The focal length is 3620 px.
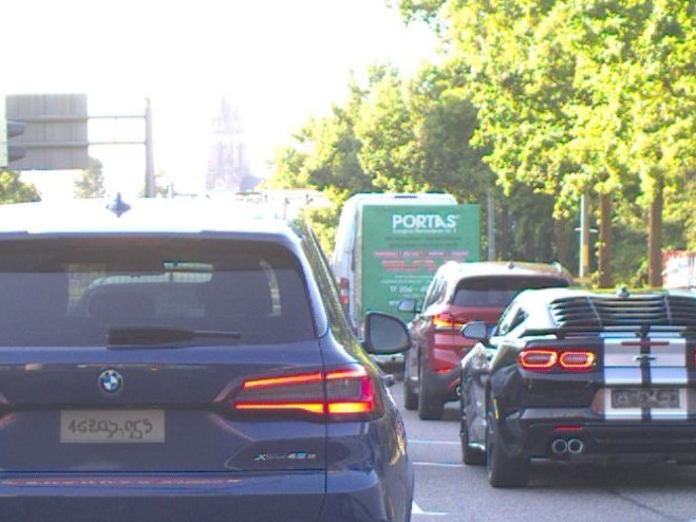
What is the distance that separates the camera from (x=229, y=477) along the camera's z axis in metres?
11.1

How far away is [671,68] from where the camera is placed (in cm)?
6038

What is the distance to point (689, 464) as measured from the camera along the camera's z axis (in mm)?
23277

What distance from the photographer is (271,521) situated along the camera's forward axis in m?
11.1

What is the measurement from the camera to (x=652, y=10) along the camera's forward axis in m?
53.3

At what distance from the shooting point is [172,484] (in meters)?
11.1

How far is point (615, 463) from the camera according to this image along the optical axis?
23210 millimetres

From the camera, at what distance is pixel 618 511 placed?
74.1 feet
